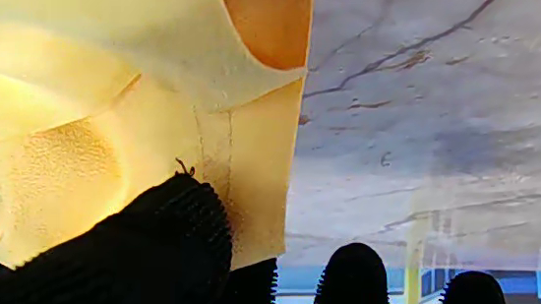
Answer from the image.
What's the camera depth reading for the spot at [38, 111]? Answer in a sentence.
The spot at [38, 111] has a depth from the camera of 5.0 inches.

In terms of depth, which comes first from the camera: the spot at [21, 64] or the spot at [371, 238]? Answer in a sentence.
Of the spot at [21, 64] and the spot at [371, 238], the one in front from the camera's view is the spot at [21, 64].

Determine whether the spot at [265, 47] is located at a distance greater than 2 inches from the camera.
Yes.

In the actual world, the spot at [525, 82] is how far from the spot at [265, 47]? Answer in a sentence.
Measured point to point, the spot at [525, 82] and the spot at [265, 47] are 2.9 inches apart.

